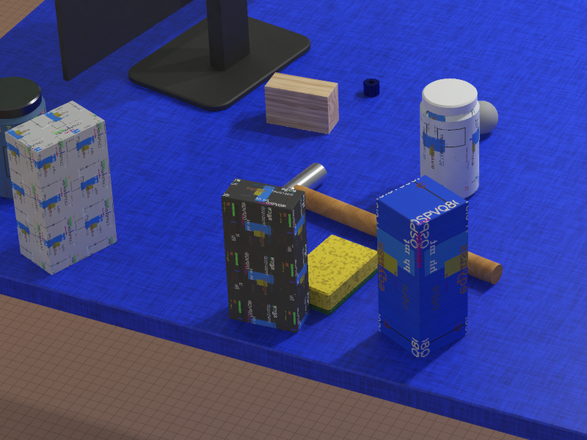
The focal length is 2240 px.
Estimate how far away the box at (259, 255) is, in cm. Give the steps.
Actual size ≈ 9.2 cm
Opposite edges: (225, 257), (307, 253)
Size in pixels = sqrt((307 - 225)^2 + (257 - 253)^2) = 82 px
Depth = focal length * actual size / size in pixels = 2240 * 9.2 / 82 = 251.3 cm
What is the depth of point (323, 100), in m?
2.873
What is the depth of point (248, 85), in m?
2.988
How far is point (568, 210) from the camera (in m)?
2.736
